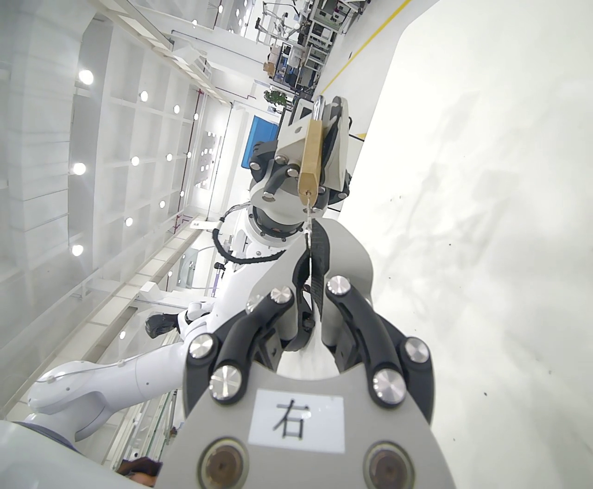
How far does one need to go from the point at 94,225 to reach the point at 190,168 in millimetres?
2861

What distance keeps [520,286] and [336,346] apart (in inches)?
6.94

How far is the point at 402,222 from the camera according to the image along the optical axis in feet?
1.063

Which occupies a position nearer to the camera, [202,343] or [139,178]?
[202,343]

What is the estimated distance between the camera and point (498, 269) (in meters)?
0.181

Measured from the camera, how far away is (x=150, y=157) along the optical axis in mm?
4443

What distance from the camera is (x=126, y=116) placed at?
3.539m

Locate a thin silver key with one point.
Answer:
[308, 228]

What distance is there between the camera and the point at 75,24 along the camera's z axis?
2.223 meters

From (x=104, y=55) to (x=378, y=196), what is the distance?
14.671 feet

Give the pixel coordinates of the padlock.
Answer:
(310, 159)

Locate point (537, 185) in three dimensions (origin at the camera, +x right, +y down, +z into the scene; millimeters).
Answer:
(195, -37, 164)

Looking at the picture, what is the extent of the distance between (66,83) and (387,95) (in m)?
3.932

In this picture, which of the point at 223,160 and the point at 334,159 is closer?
the point at 334,159

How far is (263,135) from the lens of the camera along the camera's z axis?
6.567 feet

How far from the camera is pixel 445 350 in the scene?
210 mm

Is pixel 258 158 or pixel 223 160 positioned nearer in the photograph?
pixel 258 158

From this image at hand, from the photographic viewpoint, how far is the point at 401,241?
0.316 meters

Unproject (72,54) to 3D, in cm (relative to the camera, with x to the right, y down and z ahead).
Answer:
(-274.3, -216.1, 234.3)
